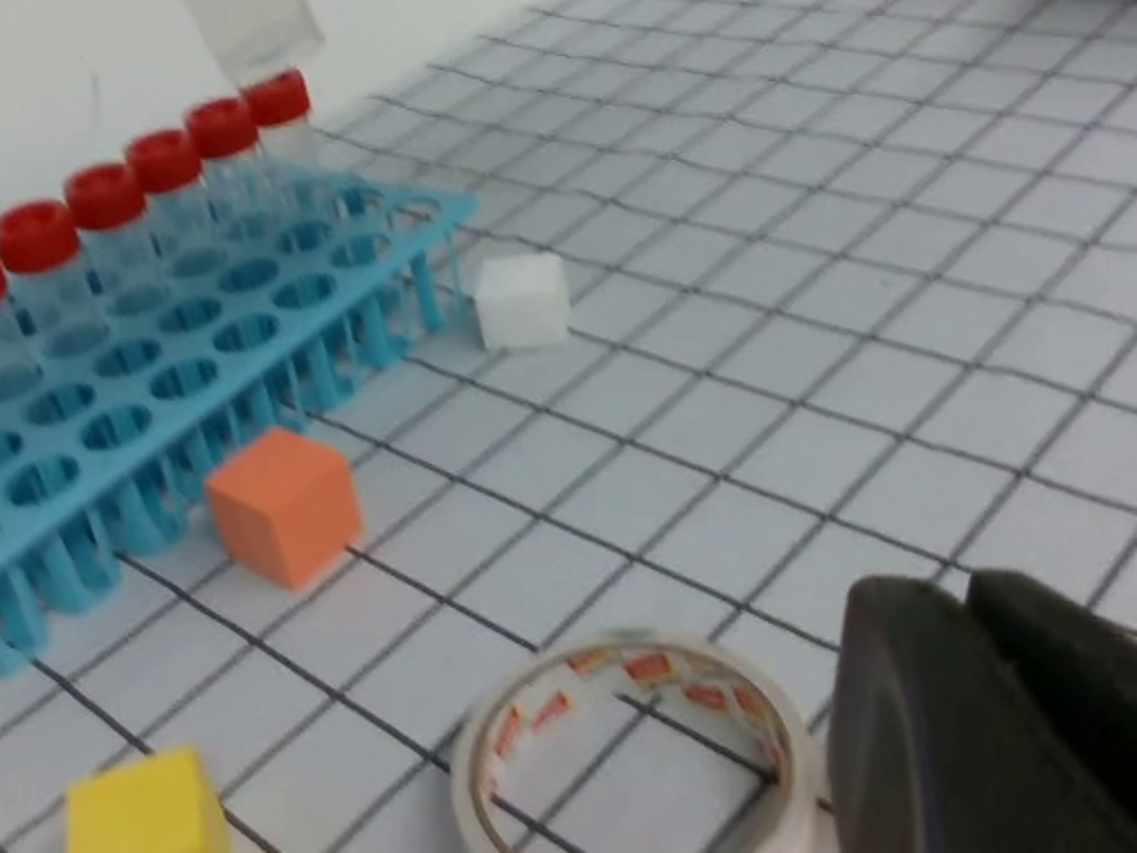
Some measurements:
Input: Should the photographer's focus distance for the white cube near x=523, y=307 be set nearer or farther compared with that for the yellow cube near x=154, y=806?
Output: farther
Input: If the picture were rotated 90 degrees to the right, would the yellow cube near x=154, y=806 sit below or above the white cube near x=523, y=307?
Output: above
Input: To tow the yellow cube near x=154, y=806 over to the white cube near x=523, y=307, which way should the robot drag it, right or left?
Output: right
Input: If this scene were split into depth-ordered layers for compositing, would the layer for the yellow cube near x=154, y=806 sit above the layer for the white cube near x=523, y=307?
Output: yes
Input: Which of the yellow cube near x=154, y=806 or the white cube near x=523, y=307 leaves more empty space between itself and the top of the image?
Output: the yellow cube
